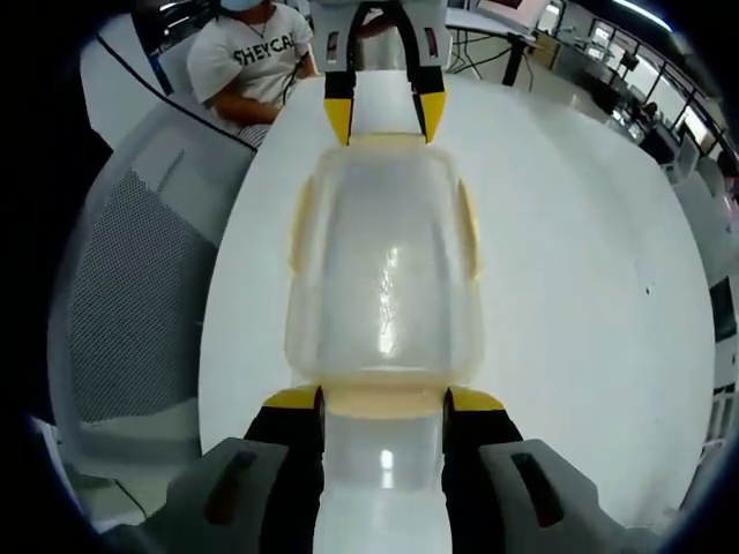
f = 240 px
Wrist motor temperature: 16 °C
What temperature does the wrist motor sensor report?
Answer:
16 °C
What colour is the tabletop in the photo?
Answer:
White
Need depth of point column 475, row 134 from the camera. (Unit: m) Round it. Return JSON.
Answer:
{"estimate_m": 0.29}
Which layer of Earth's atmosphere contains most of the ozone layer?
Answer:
The stratosphere
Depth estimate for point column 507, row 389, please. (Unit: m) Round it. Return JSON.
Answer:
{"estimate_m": 0.18}
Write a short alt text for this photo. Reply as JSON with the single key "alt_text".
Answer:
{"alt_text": "Fisheye view of grippers with yellow tips on either side of a translucent plastic container on a white table, with a seated person in the background."}
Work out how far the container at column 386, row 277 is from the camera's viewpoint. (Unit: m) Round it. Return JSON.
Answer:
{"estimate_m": 0.19}
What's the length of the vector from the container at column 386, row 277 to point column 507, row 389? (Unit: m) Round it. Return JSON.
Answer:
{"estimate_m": 0.14}
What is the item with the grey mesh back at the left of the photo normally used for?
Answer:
Sitting on
